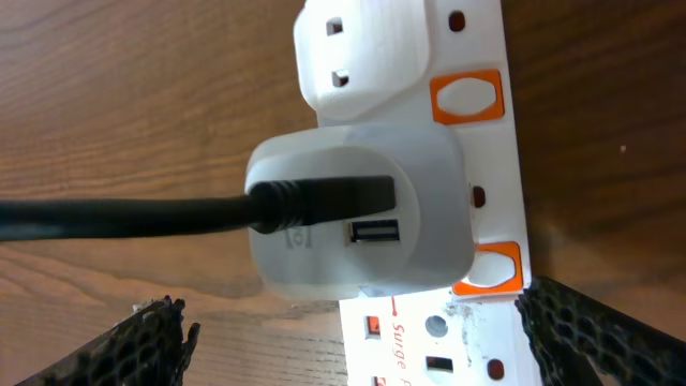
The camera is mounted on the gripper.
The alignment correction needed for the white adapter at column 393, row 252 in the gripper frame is 1 inch right and 1 inch up.
